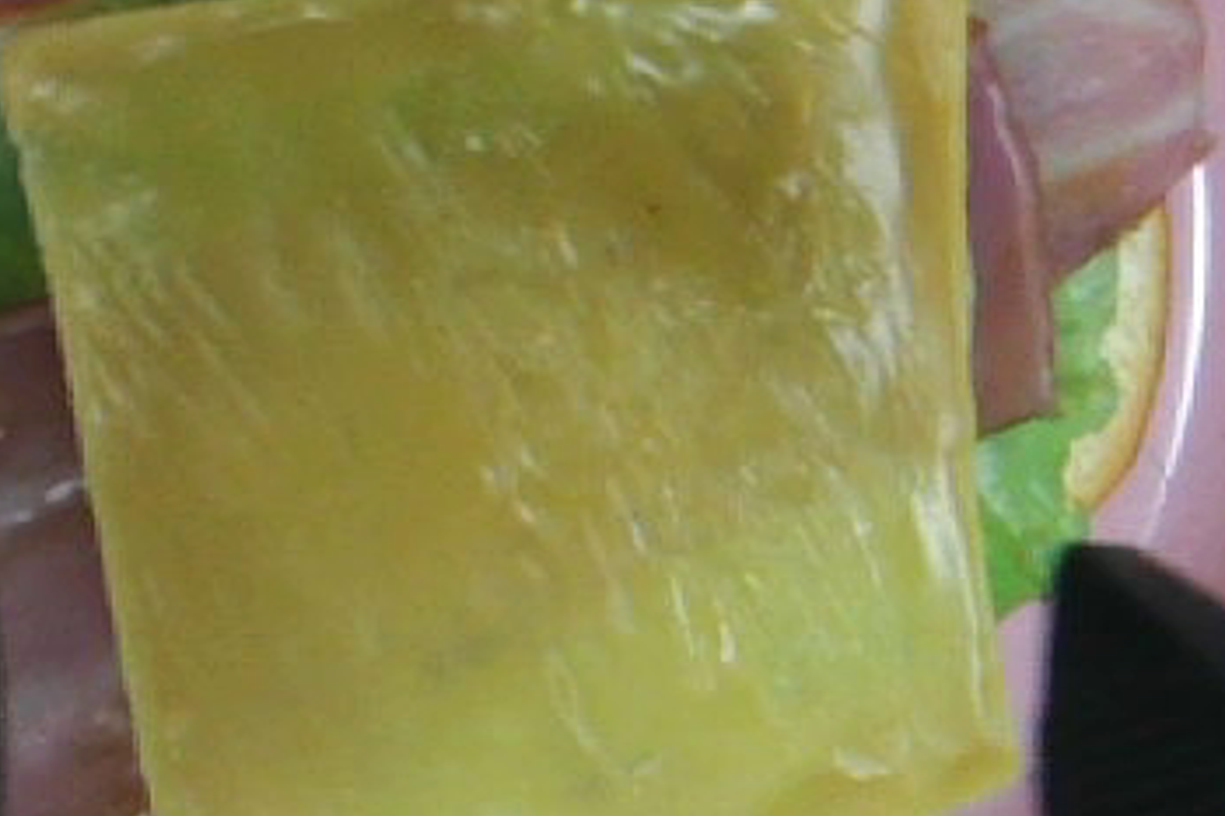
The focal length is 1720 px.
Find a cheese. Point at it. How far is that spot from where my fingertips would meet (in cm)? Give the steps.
Where the fingertips would meet: at (513, 675), depth ≈ 12.1 cm
Cheese: at (491, 453), depth ≈ 13.3 cm
Forward = object depth - fingertip depth = 13.3 - 12.1 = 1.2 cm
Right of the fingertips ≈ -0.2 cm
Down from the fingertips ≈ -1.4 cm
Straight-line distance = sqrt(forward^2 + right^2 + down^2) = sqrt(1.2^2 + (-0.2)^2 + (-1.4)^2) = 1.9 cm
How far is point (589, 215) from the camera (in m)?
0.135
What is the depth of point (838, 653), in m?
0.140
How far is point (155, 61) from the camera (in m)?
0.129
